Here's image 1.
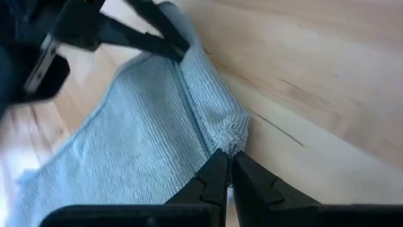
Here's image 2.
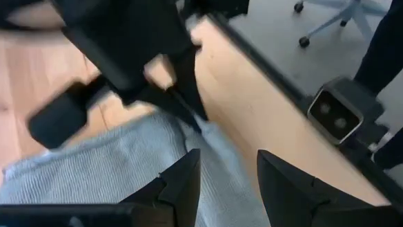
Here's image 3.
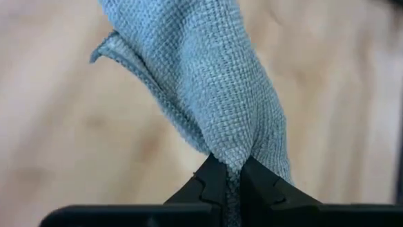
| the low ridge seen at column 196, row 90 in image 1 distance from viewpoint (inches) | 5.7 |
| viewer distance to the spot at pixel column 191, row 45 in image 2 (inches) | 6.9 |
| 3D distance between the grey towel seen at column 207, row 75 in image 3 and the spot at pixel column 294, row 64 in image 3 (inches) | 11.1 |
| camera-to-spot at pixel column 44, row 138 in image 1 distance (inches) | 10.7 |
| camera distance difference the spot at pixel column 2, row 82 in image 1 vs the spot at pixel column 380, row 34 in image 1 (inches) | 1.4 |
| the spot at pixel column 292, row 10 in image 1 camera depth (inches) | 5.2 |
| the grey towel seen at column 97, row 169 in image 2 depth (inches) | 8.6 |
